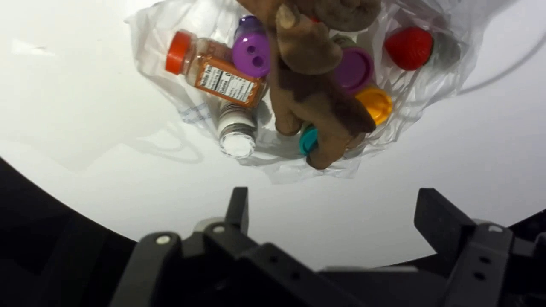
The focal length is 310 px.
farther from camera: the spot at pixel (109,152) than the bottle seen at (236,132)?
Yes.

Find an orange lid and give the pixel.
(378,104)

I need to know if the jar seen at (226,82) is closer than 30 in to the camera.
Yes.

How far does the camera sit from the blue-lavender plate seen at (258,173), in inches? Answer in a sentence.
I can't find the blue-lavender plate in this picture.

